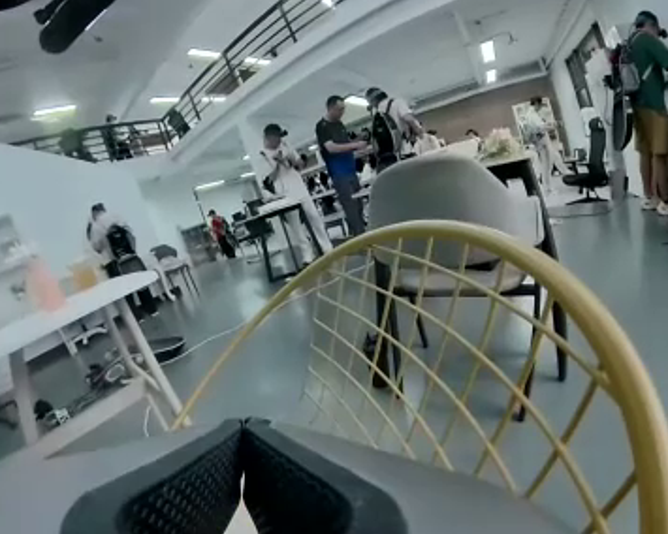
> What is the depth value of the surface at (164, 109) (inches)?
261.7 in.
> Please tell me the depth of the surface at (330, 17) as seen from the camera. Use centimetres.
322.2 cm.
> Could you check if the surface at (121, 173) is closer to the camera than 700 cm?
Yes.
